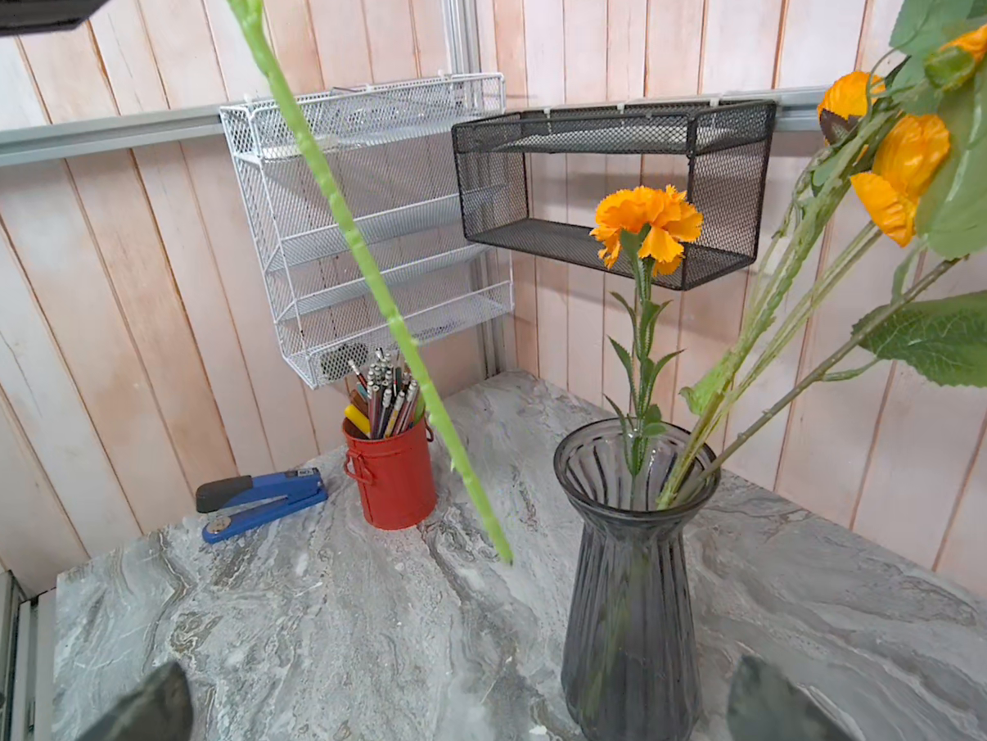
Query: Right or left: which way to slide the gripper toward the orange bloom @ (640, 207)?
Result: Right.
Query: How far must the arm move sideways so the gripper is aligned with the vase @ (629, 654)?
Result: 0.103 m to the right.
Query: How much farther forward along the tool axis is the vase than the fingertips?
Result: Approximately 0.177 m.
Query: If we only count the gripper's forward direction, how far is the orange bloom @ (640, 207) from the fingertips?
Result: Approximately 0.315 m.
